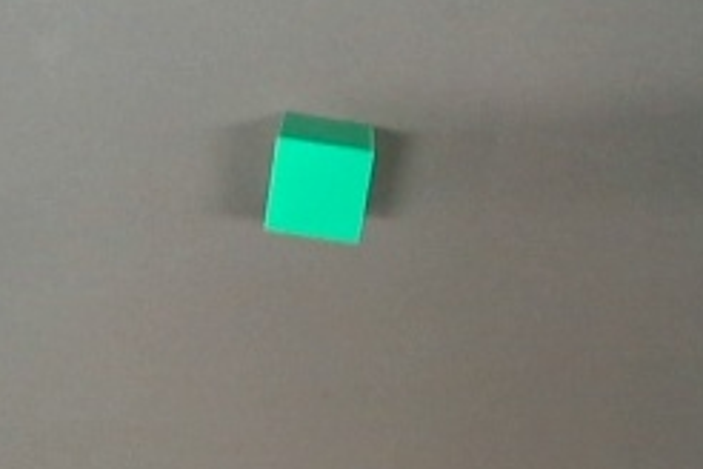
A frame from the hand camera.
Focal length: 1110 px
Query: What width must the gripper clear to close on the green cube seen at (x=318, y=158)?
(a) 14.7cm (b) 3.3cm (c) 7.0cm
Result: b
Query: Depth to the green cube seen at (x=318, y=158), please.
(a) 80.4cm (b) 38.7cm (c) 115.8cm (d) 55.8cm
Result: b
